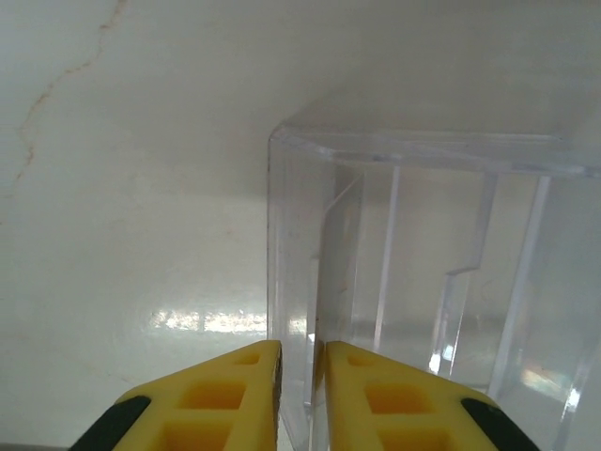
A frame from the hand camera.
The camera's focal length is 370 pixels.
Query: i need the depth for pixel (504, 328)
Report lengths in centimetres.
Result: 14.3 cm
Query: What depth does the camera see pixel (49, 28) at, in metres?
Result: 0.116 m
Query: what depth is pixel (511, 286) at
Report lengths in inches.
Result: 5.4 in
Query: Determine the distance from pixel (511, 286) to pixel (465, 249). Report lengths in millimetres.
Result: 24 mm
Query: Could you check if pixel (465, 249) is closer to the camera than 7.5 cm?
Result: nope
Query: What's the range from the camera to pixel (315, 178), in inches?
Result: 5.1 in
